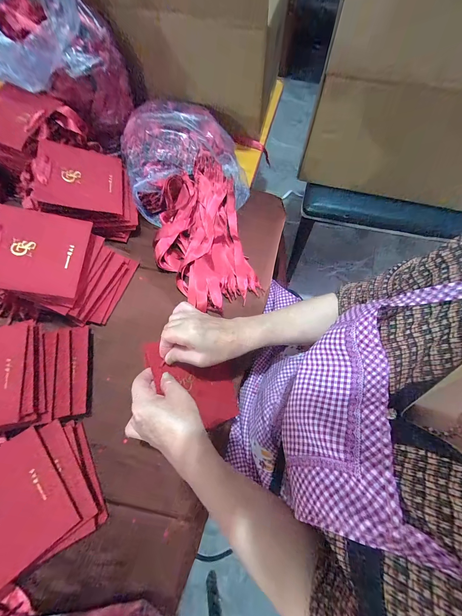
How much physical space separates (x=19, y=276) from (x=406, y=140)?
2.596ft

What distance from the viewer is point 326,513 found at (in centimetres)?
20.8

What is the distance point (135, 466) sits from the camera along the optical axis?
0.376m

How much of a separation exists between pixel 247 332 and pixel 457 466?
0.765 ft

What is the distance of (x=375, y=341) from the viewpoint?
23.7 centimetres

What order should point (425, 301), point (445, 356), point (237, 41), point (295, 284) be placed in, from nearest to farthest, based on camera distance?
point (445, 356), point (425, 301), point (237, 41), point (295, 284)

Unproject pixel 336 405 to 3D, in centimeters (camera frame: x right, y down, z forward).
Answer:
(10.9, 10.1, 25.1)

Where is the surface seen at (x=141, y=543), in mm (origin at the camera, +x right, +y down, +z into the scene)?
(-123, 324, 341)

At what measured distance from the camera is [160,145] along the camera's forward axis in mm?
511

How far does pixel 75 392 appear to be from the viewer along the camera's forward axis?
1.283ft

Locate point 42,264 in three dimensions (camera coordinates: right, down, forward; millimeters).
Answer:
(-306, -72, 397)

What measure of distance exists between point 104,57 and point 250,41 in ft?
1.199

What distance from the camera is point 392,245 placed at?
977mm

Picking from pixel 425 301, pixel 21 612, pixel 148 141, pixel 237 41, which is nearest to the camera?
pixel 425 301

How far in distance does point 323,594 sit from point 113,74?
3.035ft

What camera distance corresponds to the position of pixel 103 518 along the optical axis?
344 mm

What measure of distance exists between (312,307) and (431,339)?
0.187m

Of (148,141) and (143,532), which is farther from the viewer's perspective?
(148,141)

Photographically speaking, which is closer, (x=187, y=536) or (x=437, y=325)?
(x=437, y=325)

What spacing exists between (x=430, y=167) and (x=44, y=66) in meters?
0.856

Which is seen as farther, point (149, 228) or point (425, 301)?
point (149, 228)

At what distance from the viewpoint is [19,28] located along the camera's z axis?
430 mm

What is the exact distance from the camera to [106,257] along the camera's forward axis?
461 mm
